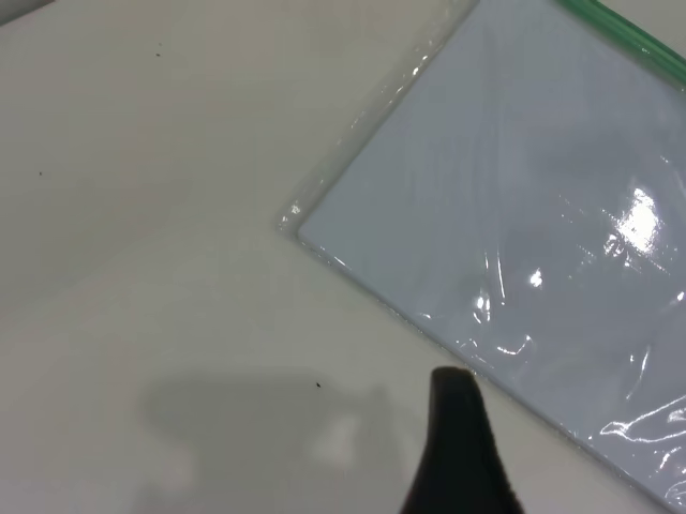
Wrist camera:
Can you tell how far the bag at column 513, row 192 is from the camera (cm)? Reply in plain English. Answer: The distance from the camera to the bag at column 513, row 192 is 38.1 centimeters.
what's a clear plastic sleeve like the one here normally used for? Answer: holding and protecting its contents
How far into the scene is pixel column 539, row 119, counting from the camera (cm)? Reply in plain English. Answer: From the viewpoint of this photo, pixel column 539, row 119 is 39.3 centimeters away.
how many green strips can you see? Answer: There is one green strip.
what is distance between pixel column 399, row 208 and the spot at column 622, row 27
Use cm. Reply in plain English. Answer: The direct distance between pixel column 399, row 208 and the spot at column 622, row 27 works out to 18.6 centimeters.
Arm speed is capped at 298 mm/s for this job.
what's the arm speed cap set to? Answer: 298 mm/s
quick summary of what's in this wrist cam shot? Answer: A flat grey-white item in shiny clear plastic with a green strip along one edge lies on a pale surface, with a dark gripper finger at the bottom and a few small dark specks around.
